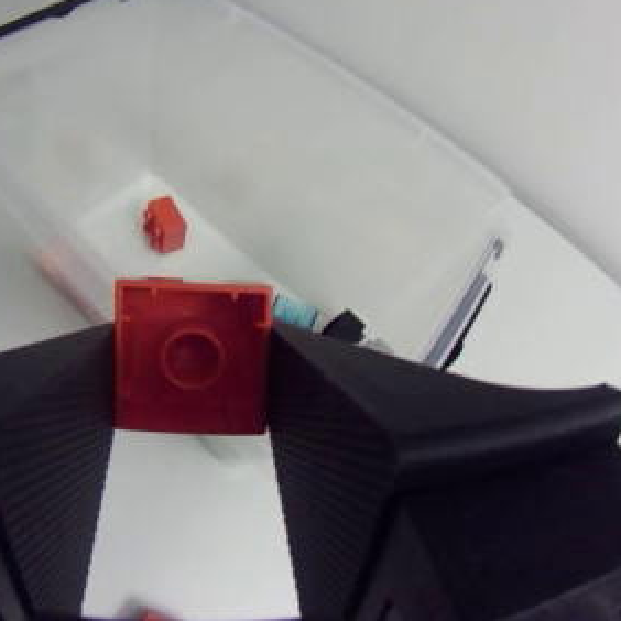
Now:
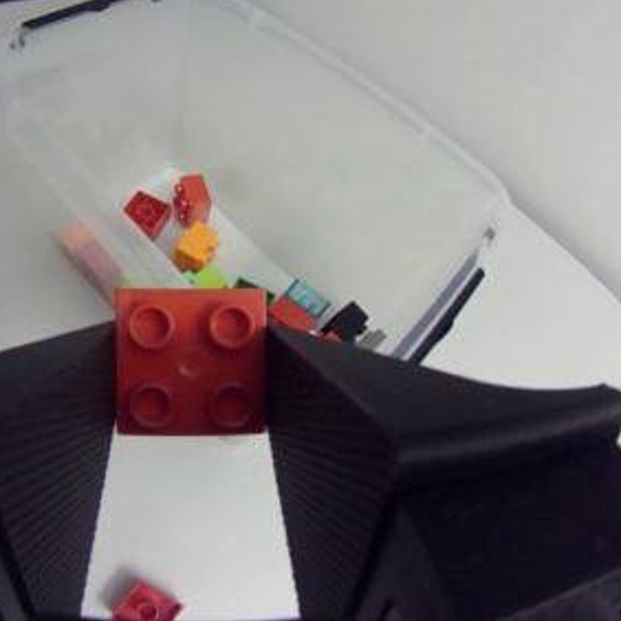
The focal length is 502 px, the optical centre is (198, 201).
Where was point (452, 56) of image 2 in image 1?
[438, 41]
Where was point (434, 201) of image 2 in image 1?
[435, 207]
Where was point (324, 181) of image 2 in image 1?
[315, 187]
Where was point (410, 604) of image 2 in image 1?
on the gripper
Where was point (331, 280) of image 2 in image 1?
[326, 287]
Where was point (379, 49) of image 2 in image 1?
[361, 36]
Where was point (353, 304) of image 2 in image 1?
[348, 312]
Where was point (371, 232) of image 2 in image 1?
[366, 239]
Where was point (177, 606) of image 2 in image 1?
out of view
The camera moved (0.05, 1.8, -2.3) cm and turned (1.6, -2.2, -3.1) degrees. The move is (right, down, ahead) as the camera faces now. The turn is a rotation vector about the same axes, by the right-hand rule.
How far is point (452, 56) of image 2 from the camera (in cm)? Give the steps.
Same point in image 1: (438, 41)
Lens distortion: too large to triangulate
Depth by eye ~ 48.8 cm
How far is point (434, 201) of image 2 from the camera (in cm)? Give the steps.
Same point in image 1: (435, 207)
Lens distortion: too large to triangulate
Depth by eye ~ 27.7 cm
